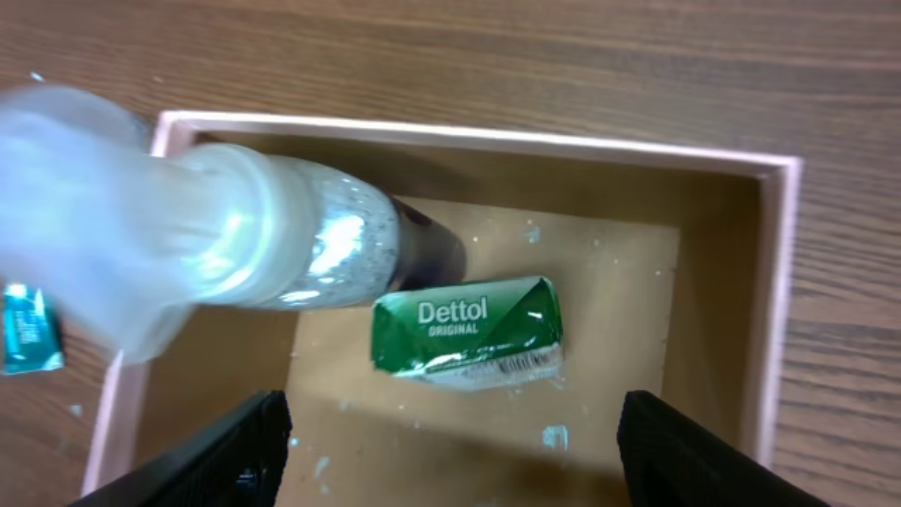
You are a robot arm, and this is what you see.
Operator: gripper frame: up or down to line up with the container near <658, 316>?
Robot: Down.
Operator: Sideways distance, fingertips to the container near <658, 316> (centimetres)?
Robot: 9.5 cm right.
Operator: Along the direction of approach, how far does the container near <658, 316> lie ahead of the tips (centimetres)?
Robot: 10.3 cm.
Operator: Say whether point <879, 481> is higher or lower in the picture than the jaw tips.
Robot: Lower.
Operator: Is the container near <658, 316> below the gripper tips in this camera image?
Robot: No.
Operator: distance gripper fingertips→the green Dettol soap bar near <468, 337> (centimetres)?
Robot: 4.4 cm.
